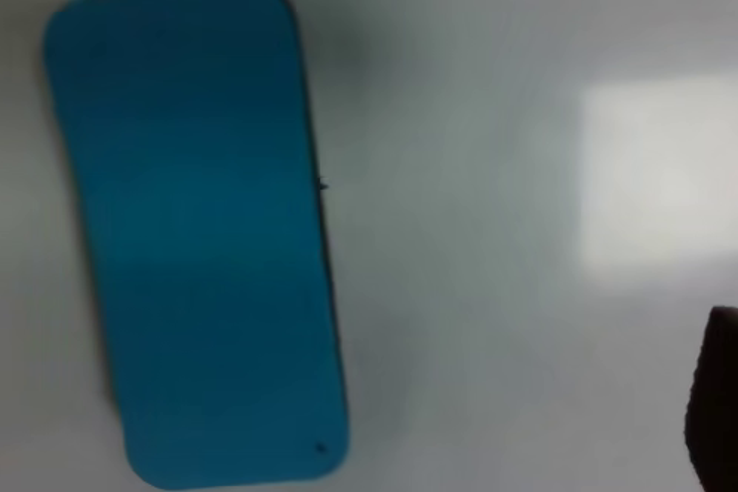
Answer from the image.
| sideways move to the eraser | left: 21 millimetres |
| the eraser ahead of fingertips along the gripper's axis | 76 millimetres |
